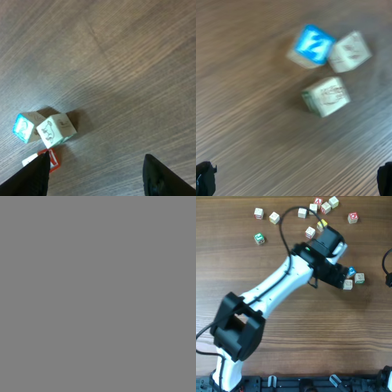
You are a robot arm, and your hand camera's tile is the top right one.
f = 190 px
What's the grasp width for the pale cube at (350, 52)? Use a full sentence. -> The estimated width of the pale cube at (350, 52) is 4.4 cm.
